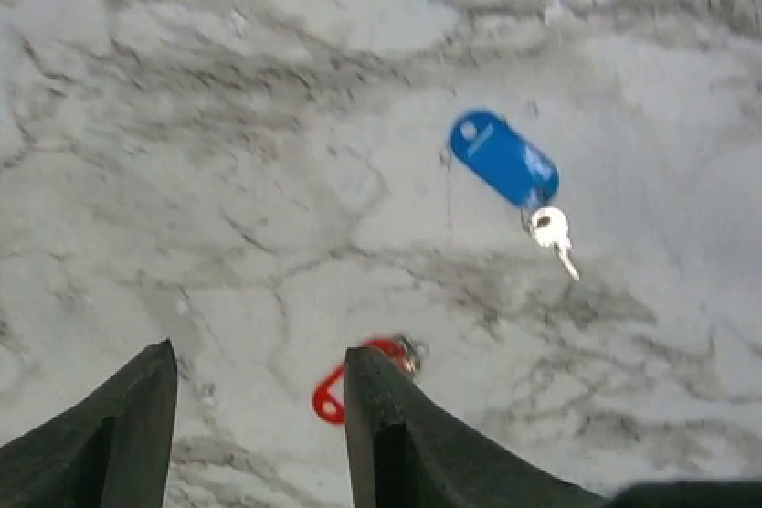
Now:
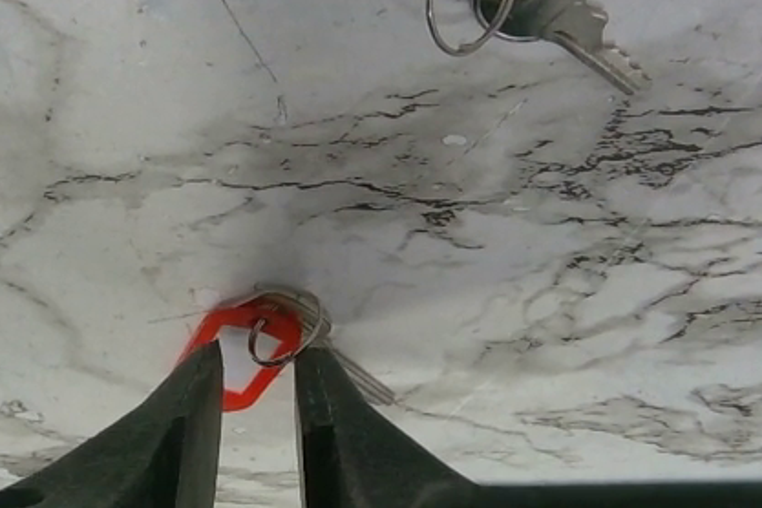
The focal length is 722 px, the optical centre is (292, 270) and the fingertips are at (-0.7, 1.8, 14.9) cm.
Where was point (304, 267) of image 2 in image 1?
[422, 330]
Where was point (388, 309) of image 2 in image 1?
[451, 370]
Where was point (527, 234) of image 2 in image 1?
[524, 340]
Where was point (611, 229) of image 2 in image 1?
[559, 348]
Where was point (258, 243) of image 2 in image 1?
[408, 309]
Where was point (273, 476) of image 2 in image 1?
[323, 507]
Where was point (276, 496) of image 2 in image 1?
out of view
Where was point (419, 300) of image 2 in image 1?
[466, 368]
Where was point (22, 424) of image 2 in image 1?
[199, 408]
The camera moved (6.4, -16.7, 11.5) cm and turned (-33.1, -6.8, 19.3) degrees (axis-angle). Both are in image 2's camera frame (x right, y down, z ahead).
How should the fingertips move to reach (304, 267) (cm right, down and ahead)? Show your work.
In image 1: (422, 330)
Lens distortion: small
Corrected for the turn = (422, 330) rotated by (33.1, 6.8, -19.3) degrees = (476, -193)
Parallax in y = -193 - 267 = -460 px
Pixels from centre = -193 - 270 = -463 px
Depth = (focal length × move down - pixels from centre × move ahead) / parallax = (722 × (-16.7) - (-463) × 11.5) / (-460) = (-12057.4 - (-5324.5)) / (-460) = -6732.9 / (-460) = 14.6 cm
Right of the camera = (x - centre x) × depth / focal length = (304 - 292) × 14.6 / 722 = 0.2 cm
Down from the camera = (y - centre y) × depth / focal length = (267 - 270) × 14.6 / 722 = -0.1 cm
From the fingertips = (right, down, depth) - fingertips = (0.2, -0.1, 14.6) - (-0.7, 1.8, 14.9) = (0.9, -1.9, -0.3) cm
Between the fingers? maybe
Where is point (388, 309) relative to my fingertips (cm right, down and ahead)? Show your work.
In image 1: (451, 370)
Lens distortion: small
Corrected for the turn = (451, 370) rotated by (33.1, 6.8, -19.3) degrees = (519, -155)
Parallax in y = -155 - 309 = -464 px
Pixels from centre = -155 - 270 = -425 px
Depth = (focal length × move down - pixels from centre × move ahead) / parallax = (722 × (-16.7) - (-425) × 11.5) / (-464) = (-12057.4 - (-4887.5)) / (-464) = -7169.9 / (-464) = 15.5 cm
Right of the camera = (x - centre x) × depth / focal length = (388 - 292) × 15.5 / 722 = 2.1 cm
Down from the camera = (y - centre y) × depth / focal length = (309 - 270) × 15.5 / 722 = 0.8 cm
From the fingertips = (right, down, depth) - fingertips = (2.1, 0.8, 15.5) - (-0.7, 1.8, 14.9) = (2.8, -1.0, 0.6) cm
Between the fingers? maybe
